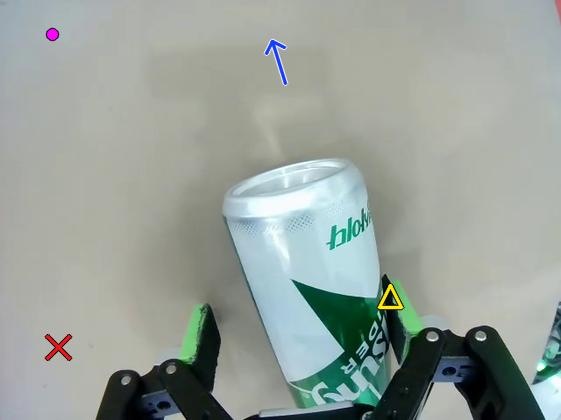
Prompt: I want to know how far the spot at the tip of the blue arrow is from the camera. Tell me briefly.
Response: 11.7 cm from the camera.

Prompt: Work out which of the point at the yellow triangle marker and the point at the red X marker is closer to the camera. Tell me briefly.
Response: It looks like the point at the yellow triangle marker is nearer.

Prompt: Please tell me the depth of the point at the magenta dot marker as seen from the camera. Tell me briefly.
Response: The point at the magenta dot marker sits about 10.3 cm away.

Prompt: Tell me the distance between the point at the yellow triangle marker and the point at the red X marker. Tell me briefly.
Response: Looks like 19.1 cm.

